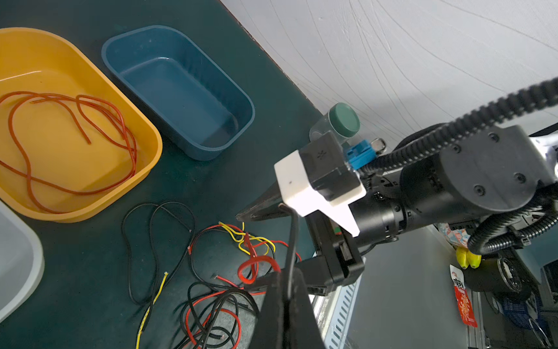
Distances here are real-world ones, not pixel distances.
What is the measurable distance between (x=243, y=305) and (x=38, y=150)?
0.356 meters

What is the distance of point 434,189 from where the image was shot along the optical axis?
0.154 meters

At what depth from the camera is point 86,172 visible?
0.316 metres

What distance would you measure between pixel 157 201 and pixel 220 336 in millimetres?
210

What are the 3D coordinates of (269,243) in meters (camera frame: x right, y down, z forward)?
(-0.017, 0.120, 0.418)

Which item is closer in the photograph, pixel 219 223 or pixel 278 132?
pixel 219 223

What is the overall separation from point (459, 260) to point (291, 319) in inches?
33.66

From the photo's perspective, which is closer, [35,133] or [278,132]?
[35,133]

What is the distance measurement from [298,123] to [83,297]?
507 millimetres

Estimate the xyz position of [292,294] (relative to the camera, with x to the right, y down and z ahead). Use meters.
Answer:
(0.005, 0.040, 0.080)

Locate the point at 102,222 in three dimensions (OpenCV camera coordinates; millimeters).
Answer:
(-243, 61, 308)

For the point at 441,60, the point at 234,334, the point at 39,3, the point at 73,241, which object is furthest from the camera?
the point at 441,60

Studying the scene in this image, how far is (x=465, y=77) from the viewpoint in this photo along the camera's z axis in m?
0.482

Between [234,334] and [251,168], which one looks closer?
[234,334]

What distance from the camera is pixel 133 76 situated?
399 millimetres

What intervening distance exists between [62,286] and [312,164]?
33.5cm

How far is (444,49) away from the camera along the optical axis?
1.542ft

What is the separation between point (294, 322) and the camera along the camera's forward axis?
6.8cm

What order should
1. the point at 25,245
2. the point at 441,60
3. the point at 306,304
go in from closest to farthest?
the point at 306,304 < the point at 25,245 < the point at 441,60

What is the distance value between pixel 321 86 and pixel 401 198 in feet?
1.799

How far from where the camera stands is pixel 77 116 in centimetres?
33.5

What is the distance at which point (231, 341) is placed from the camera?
0.334 meters

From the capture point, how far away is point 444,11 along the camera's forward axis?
435mm
